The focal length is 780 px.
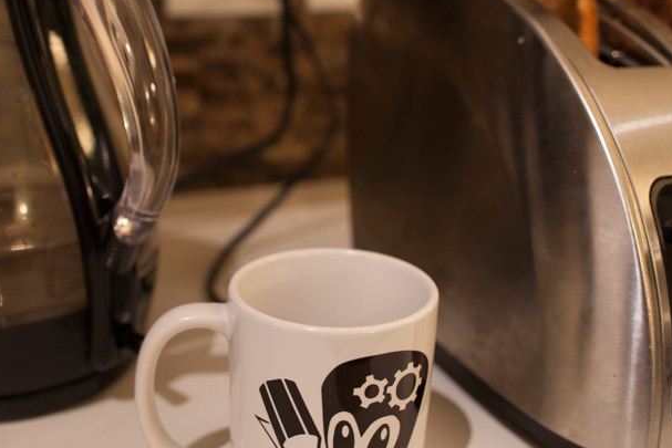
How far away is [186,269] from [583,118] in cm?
39

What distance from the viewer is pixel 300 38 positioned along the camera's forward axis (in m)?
0.80

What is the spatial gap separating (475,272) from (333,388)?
145 millimetres

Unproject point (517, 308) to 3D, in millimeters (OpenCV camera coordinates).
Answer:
(95, 44, 416)

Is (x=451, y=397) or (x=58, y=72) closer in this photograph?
(x=58, y=72)

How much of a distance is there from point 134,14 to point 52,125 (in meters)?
0.08

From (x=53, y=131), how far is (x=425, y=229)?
228 mm

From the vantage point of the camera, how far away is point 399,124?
0.52 metres

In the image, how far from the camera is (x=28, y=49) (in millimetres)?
395

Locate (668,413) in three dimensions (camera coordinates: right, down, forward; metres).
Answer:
(0.15, 0.09, 0.37)

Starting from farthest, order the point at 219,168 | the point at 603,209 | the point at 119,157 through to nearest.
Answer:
1. the point at 219,168
2. the point at 119,157
3. the point at 603,209

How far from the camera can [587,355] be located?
379mm

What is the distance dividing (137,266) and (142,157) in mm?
77

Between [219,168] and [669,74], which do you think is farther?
[219,168]

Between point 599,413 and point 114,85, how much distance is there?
11.2 inches

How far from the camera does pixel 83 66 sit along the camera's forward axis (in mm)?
439

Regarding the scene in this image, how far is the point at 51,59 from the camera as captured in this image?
16.0 inches

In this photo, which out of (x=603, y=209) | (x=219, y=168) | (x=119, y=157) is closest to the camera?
(x=603, y=209)

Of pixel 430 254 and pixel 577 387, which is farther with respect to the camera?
pixel 430 254

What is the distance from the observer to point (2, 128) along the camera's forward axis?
408 mm

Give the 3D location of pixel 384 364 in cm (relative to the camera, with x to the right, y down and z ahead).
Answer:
(2, 6, 34)

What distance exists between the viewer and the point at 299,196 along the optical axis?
0.86m

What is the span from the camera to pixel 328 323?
0.42m
